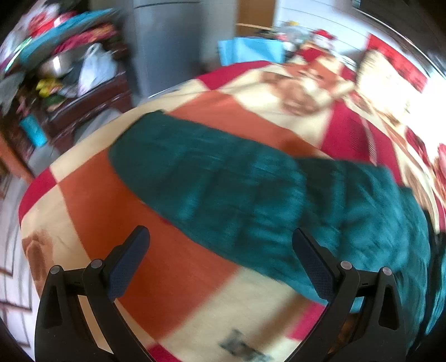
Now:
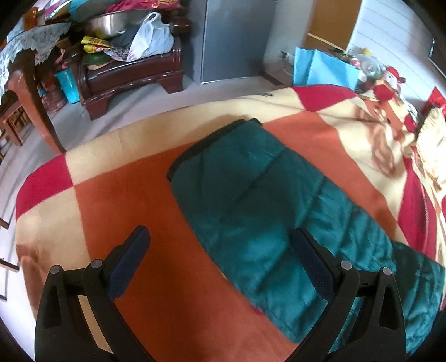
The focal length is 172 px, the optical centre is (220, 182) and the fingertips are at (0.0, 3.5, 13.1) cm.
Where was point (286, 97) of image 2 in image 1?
[191, 86]
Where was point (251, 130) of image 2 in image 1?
[155, 118]
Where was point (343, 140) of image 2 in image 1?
[242, 100]
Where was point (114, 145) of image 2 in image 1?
[78, 153]
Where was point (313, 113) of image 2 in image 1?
[214, 90]
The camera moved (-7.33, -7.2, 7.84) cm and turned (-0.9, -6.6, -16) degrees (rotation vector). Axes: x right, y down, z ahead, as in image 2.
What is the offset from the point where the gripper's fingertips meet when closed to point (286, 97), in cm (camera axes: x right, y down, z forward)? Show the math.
Match in image 1: (191, 86)
Lens distortion: too large to triangulate
Estimated depth ≈ 23.7 cm
Right of the camera ≈ 10.5 cm
Down from the camera ≈ -13.5 cm
Offset = (right, down, depth) - fingertips = (10.5, -13.5, 23.7) - (0.0, 3.5, 13.1) = (10.5, -17.0, 10.6) cm
Between the fingers? no
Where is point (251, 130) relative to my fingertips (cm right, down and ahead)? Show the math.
Match in image 1: (155, 118)
Lens distortion: too large to triangulate
Estimated depth ≈ 15.5 cm
Right of the camera ≈ 2.9 cm
Down from the camera ≈ -4.9 cm
Offset = (right, down, depth) - fingertips = (2.9, -4.9, 15.5) - (0.0, 3.5, 13.1) = (2.9, -8.4, 2.4) cm
Between the fingers? no
